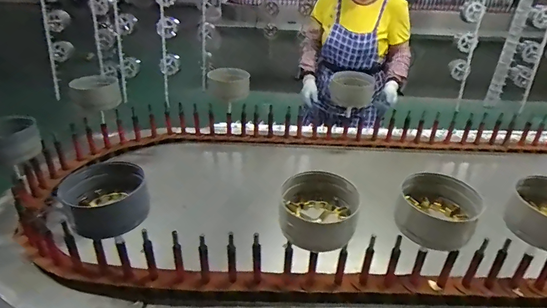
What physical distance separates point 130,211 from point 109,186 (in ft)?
0.43

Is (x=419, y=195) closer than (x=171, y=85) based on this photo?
Yes

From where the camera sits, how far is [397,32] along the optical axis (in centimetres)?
176.5

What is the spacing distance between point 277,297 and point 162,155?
69.9 cm

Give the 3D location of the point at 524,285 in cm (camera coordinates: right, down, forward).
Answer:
(52.0, 27.1, 77.4)

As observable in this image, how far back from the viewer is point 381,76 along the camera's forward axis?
185.7 cm

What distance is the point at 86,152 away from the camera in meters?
1.17

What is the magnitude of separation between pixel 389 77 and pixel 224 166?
99.7 centimetres

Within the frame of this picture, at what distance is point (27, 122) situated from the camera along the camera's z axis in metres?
0.87

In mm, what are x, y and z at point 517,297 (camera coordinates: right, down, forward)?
(495, 292, 758)

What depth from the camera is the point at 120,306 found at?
0.73 meters

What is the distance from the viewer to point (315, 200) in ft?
2.30

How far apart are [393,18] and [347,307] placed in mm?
1409

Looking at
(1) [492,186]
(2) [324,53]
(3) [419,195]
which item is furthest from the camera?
(2) [324,53]

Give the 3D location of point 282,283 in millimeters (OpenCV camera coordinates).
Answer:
(18, 262, 759)

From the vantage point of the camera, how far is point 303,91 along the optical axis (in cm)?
187.9

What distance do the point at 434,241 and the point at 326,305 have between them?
25.9 cm

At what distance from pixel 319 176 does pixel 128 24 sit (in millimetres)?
2082

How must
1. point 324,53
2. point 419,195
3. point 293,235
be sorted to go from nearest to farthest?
point 293,235
point 419,195
point 324,53

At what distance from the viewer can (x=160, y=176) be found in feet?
3.96

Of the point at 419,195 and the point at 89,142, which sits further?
the point at 89,142

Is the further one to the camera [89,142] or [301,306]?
[89,142]

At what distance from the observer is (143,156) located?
1.25 metres
